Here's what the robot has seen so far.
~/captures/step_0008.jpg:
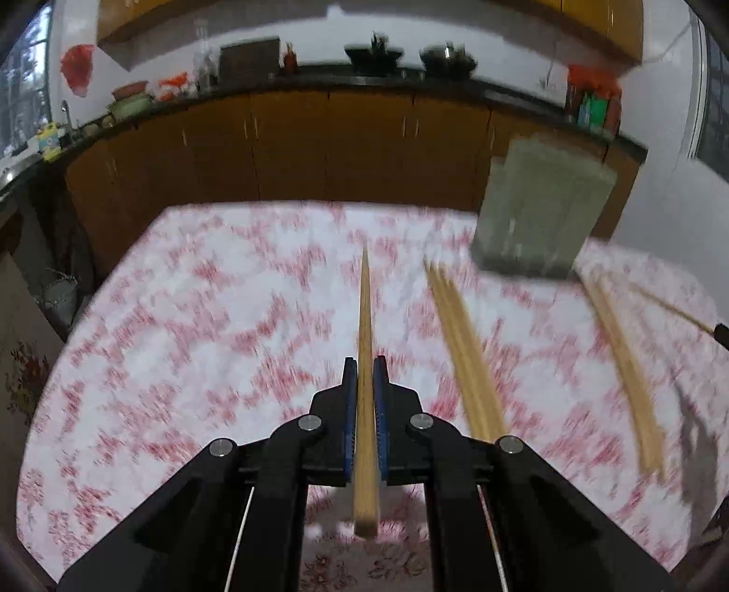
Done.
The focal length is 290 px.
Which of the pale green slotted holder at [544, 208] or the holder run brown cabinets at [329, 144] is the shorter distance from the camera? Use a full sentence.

Comparing the pale green slotted holder at [544, 208] with the holder run brown cabinets at [329, 144], the nearer to the camera is the pale green slotted holder.

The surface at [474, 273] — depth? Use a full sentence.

In camera coordinates, the surface at [474, 273] has a depth of 0.293 m.

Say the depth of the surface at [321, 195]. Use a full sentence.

The camera sees the surface at [321, 195] at a depth of 1.439 m.

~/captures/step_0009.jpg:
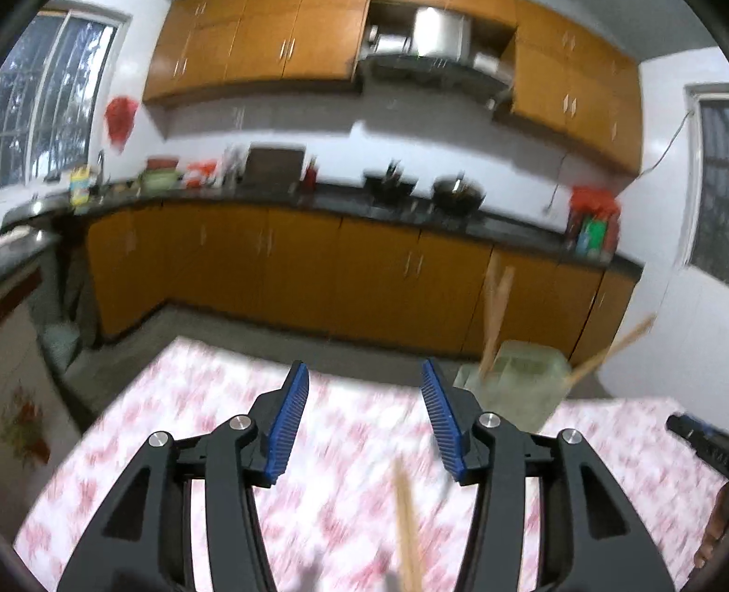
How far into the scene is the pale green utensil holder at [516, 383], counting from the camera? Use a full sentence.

The pale green utensil holder at [516, 383] has a depth from the camera of 0.255 m.

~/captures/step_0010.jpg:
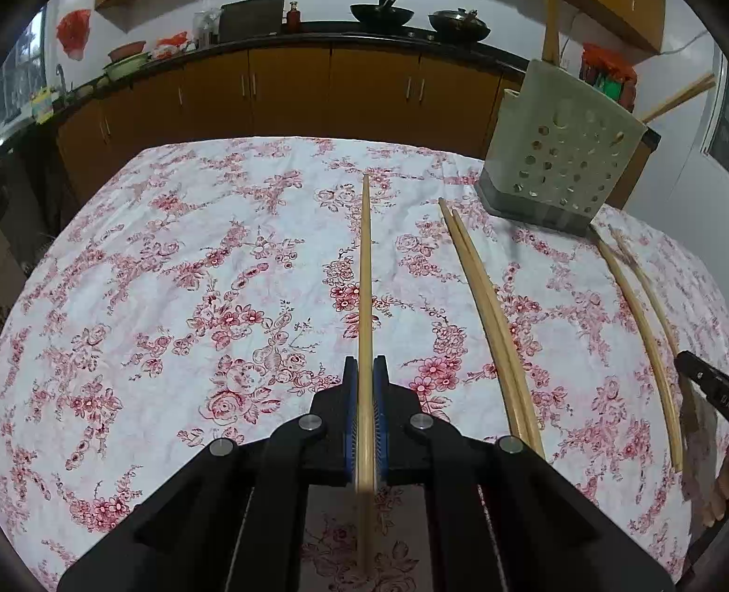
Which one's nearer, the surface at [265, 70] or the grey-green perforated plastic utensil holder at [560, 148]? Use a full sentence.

In the comparison between the surface at [265, 70] and the grey-green perforated plastic utensil holder at [560, 148], the closer to the camera is the grey-green perforated plastic utensil holder at [560, 148].

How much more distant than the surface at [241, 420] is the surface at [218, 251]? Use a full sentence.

The distance from the camera to the surface at [218, 251] exceeds that to the surface at [241, 420] by 0.061 m.

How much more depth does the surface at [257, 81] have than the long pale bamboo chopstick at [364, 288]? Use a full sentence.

The difference in camera distance, the surface at [257, 81] minus the long pale bamboo chopstick at [364, 288], is 0.834 m.

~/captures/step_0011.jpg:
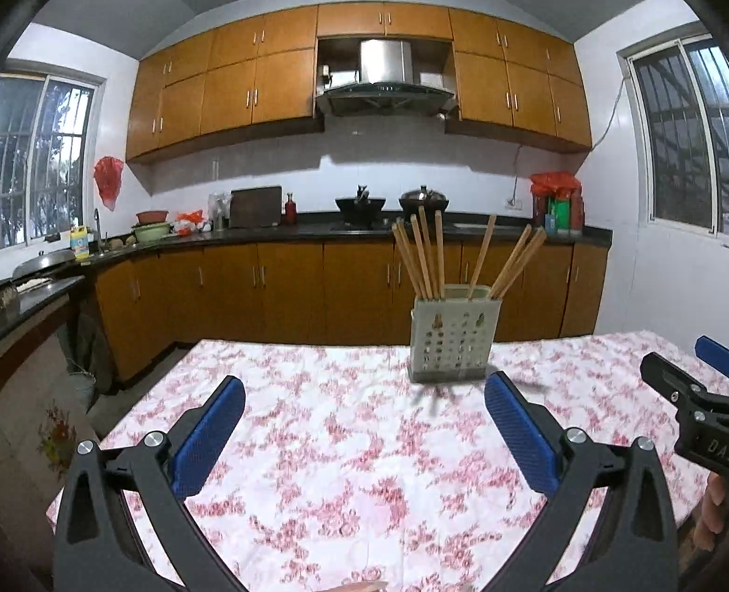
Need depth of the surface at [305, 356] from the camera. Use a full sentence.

In this image, the depth of the surface at [305, 356] is roughly 0.529 m.

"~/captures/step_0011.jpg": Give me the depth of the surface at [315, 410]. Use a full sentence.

The range from the camera to the surface at [315, 410] is 0.382 m.

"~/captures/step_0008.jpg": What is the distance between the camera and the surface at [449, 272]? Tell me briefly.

The surface at [449, 272] is at a depth of 0.290 m.

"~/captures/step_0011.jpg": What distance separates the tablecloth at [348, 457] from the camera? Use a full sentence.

The distance between the lens and the tablecloth at [348, 457] is 0.299 m.

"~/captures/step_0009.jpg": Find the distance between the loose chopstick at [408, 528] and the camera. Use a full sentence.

The z-distance from the camera to the loose chopstick at [408, 528] is 0.225 m.

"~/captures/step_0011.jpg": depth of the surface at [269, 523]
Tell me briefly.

The surface at [269, 523] sits 0.201 m from the camera.

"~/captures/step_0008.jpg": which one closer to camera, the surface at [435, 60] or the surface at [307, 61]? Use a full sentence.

Weighing the surface at [435, 60] against the surface at [307, 61] for camera distance, the nearer is the surface at [435, 60].

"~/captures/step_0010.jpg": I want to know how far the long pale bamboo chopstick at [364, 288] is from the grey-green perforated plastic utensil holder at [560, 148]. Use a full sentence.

The long pale bamboo chopstick at [364, 288] and the grey-green perforated plastic utensil holder at [560, 148] sit about 0.196 m from each other.

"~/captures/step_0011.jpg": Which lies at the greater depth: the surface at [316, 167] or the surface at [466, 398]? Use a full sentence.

When the surface at [316, 167] and the surface at [466, 398] are compared by camera distance, the farther is the surface at [316, 167].

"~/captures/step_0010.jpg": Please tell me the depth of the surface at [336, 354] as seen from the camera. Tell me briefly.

The surface at [336, 354] sits 0.137 m from the camera.

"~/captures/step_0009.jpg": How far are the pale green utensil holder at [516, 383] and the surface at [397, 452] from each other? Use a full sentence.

In the real scene, the pale green utensil holder at [516, 383] and the surface at [397, 452] are separated by 0.172 m, point to point.

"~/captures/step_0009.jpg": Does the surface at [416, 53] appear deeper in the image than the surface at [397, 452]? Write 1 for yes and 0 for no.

1

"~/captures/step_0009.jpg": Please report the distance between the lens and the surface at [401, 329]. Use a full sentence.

Relative to the camera, the surface at [401, 329] sits at a depth of 1.559 m.

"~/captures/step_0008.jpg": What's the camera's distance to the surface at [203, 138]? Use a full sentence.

The distance from the camera to the surface at [203, 138] is 1.171 m.

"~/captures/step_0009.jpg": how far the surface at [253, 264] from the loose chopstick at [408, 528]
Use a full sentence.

The distance separating the surface at [253, 264] and the loose chopstick at [408, 528] is roughly 1.479 m.

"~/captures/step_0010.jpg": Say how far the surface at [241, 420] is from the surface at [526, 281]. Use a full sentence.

The surface at [526, 281] lies at a distance from the surface at [241, 420] of about 0.196 m.

